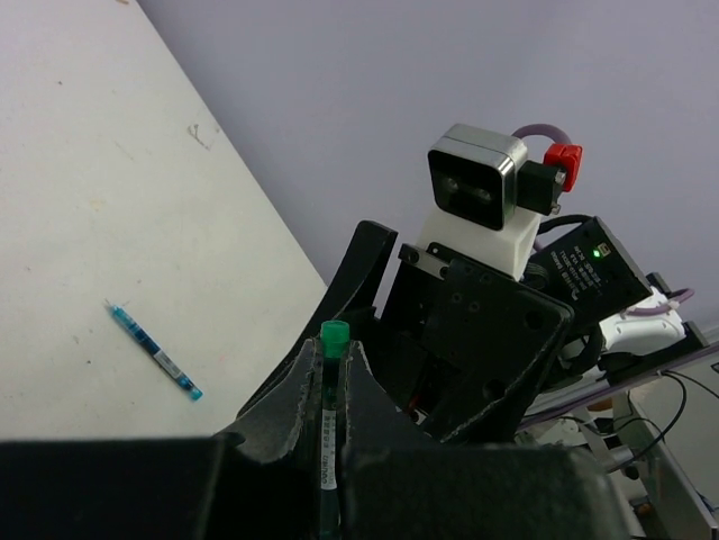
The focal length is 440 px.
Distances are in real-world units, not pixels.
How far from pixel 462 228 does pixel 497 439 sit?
10.2 centimetres

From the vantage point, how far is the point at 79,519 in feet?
0.097

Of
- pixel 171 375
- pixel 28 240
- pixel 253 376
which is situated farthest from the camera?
pixel 253 376

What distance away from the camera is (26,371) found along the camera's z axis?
0.303m

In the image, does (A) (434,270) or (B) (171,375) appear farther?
(B) (171,375)

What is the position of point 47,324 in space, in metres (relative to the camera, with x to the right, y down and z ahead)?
(-0.243, 0.039, 0.331)

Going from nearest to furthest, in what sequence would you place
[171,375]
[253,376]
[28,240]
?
[28,240]
[171,375]
[253,376]

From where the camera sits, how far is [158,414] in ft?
1.233

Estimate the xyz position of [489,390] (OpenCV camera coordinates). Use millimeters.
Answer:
(53, 50, 187)

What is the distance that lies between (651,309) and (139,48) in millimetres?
746

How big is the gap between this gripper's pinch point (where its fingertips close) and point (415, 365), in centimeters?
7.8

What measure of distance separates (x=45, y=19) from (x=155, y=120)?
0.148 meters

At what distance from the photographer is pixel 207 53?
75.2 centimetres

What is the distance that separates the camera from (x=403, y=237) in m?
0.796

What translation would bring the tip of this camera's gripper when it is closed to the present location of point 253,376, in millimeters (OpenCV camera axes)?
(-123, 94, 359)

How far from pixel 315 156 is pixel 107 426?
0.561 meters

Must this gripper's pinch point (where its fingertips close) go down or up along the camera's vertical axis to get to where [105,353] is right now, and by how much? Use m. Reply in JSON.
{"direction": "down", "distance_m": 0.042}

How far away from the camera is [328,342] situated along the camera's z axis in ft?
0.439

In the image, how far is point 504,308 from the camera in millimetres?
194

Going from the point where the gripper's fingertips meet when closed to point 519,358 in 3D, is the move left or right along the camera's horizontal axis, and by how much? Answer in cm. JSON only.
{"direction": "right", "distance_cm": 7.3}

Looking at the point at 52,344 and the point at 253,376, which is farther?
the point at 253,376

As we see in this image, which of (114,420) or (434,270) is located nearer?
(434,270)

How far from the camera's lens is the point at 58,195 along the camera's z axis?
1.299 ft

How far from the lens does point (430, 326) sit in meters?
0.212

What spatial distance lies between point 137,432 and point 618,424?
869 millimetres

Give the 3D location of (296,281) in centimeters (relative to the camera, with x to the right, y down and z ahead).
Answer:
(-11.3, 1.3, 70.6)

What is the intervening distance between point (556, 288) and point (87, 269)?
0.381 meters
